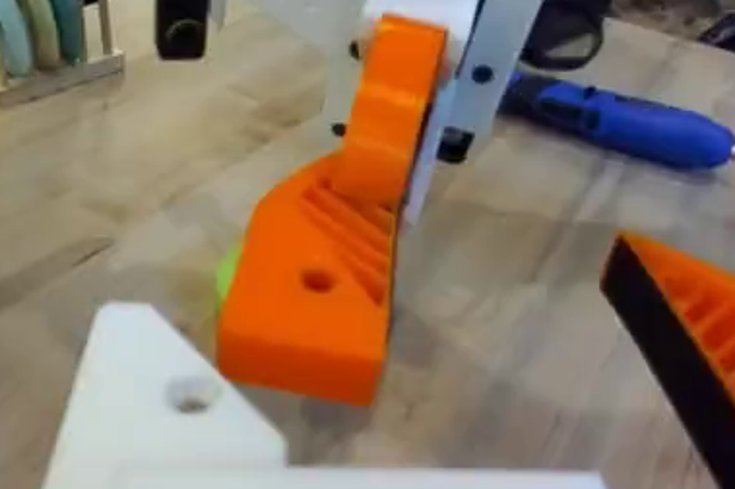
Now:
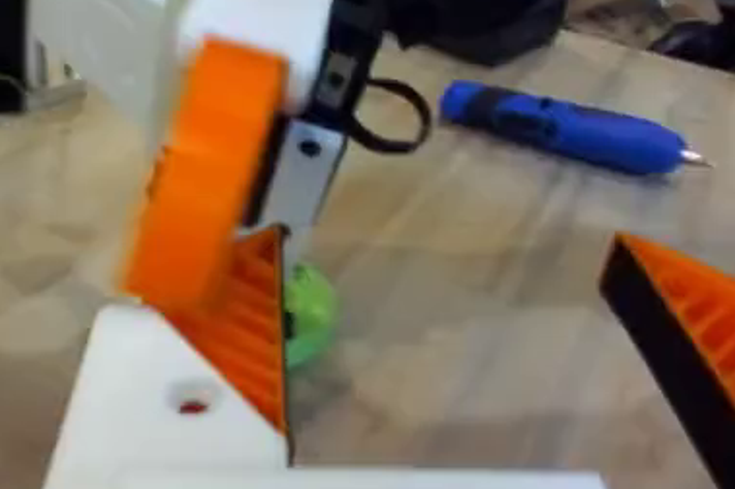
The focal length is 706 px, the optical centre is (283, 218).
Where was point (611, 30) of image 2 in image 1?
[660, 19]
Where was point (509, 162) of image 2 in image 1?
[550, 151]
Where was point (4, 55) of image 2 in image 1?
moved
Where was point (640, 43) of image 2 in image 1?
[690, 34]
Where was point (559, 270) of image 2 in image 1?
[599, 263]
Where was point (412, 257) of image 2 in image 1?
[448, 244]
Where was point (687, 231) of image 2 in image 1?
[733, 229]
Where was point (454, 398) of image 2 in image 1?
[488, 388]
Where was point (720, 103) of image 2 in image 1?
out of view
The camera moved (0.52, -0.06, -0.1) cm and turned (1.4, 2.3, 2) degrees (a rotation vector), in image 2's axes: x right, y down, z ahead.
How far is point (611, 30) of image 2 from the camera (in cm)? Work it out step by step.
Same point in image 1: (660, 19)
Lens distortion: small
Corrected for the turn = (660, 19) rotated by (-1.4, -2.3, -2) degrees = (615, 29)
Disparity in x = 615 - 611 = 4 px, too small to triangulate
Depth by eye ≈ 146.9 cm
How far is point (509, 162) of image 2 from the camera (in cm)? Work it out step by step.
Same point in image 1: (550, 151)
Lens distortion: small
Corrected for the turn = (550, 151) rotated by (-1.4, -2.3, -2) degrees = (515, 161)
Disparity in x = 515 - 509 = 6 px, too small to triangulate
Depth by eye ≈ 60.7 cm
